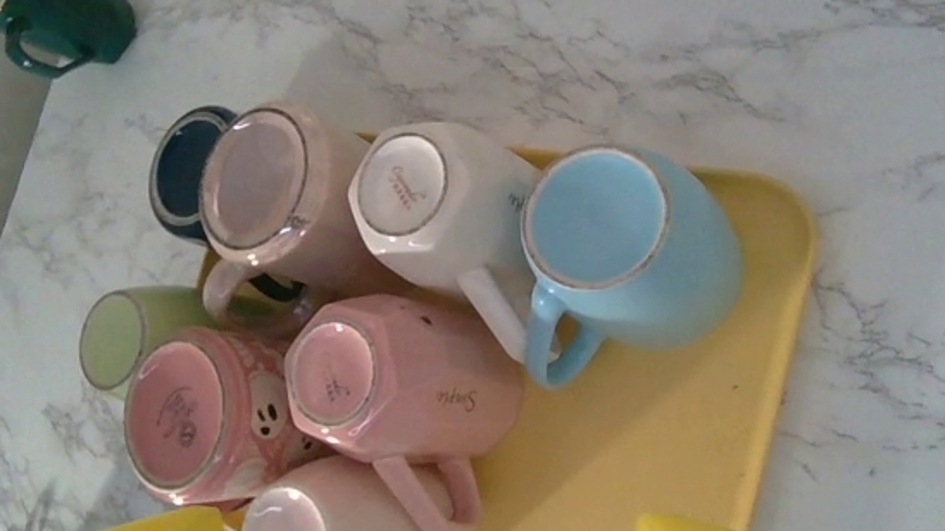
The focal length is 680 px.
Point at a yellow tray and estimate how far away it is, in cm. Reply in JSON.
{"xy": [682, 433], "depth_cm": 31.9}
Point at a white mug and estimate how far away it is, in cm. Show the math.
Pixel: (425, 200)
Edges: (421, 285), (516, 156)
Span in the image = √((516 - 421)² + (285 - 156)²) = 160 px
Physical span ≈ 7.3 cm
Depth = focal length × physical span / span in the image = 680 × 7.3 / 160 = 31.0 cm
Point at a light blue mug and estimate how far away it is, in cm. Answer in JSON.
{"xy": [630, 252], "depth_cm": 24.4}
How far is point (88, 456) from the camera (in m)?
0.540
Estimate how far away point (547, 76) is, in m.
0.393
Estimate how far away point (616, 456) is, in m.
0.333
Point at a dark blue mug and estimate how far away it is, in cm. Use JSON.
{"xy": [180, 162], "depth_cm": 41.3}
